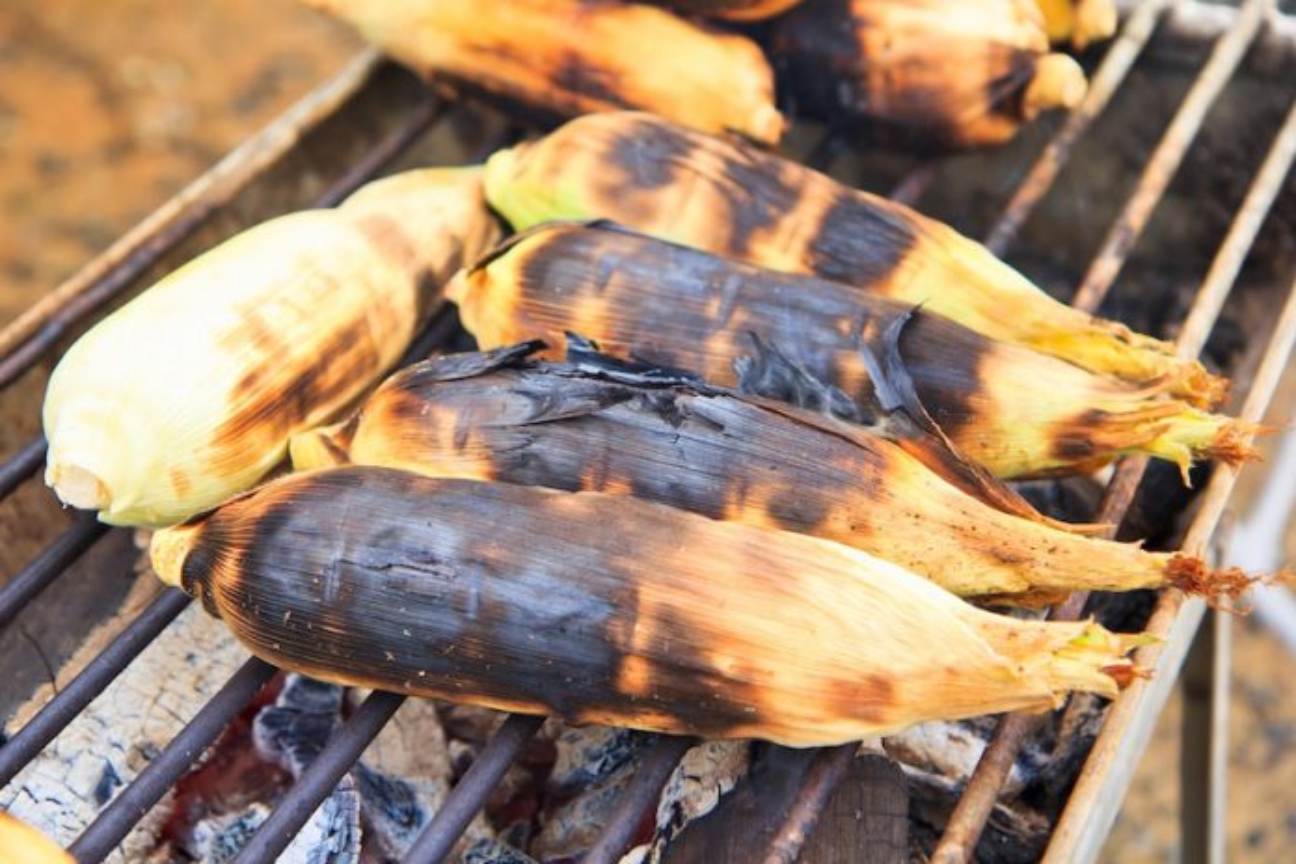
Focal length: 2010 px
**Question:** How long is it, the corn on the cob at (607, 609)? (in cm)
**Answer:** 22.8 centimetres

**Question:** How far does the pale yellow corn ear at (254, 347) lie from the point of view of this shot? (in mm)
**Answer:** 549 millimetres

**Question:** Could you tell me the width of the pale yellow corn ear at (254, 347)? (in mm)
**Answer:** 55 millimetres

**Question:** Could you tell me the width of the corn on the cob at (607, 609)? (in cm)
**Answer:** 5.3 centimetres

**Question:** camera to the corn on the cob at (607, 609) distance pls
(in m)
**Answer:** 0.466 metres

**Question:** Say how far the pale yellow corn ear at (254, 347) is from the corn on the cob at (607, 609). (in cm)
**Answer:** 14.4 centimetres

